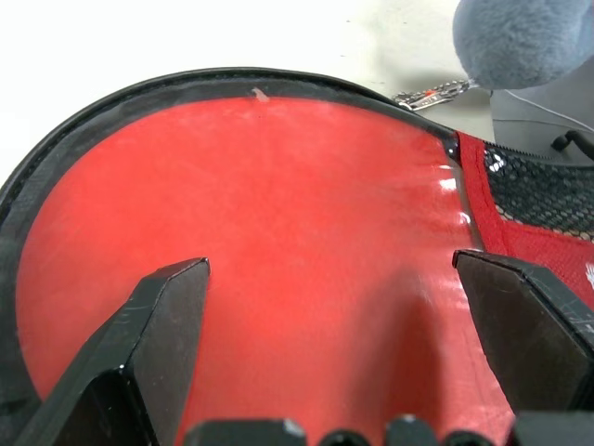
Estimate depth: pixel column 161, row 375. Report lengths in cm. Format: JSON Answer: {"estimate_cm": 6.8}
Find the real distance, not the image one, between pixel column 251, row 324 and pixel column 152, row 276. Report lengths in cm. Format: JSON Answer: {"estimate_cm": 3.2}
how far away is pixel column 161, row 375 from pixel column 287, row 342
Report lengths in cm. Format: JSON Answer: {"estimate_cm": 4.0}
Under 12 centimeters from the camera, pixel column 152, row 276? Format: JSON Answer: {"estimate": true}
